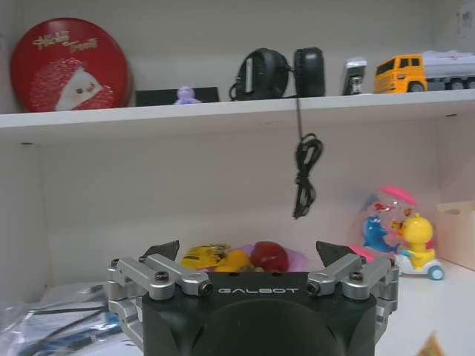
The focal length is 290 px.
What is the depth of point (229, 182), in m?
0.663
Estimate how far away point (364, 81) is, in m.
0.688
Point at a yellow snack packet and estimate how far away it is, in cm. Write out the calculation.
Pixel: (205, 256)
Endpoints: (182, 259), (225, 253)
Size in the image = sqrt((225 - 182)^2 + (259 - 253)^2) = 43 px
Actual size: about 8.5 cm
Distance from the camera = focal length * actual size / size in the image = 290 * 8.5 / 43 = 57.3 cm
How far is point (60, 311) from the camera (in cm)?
43.1
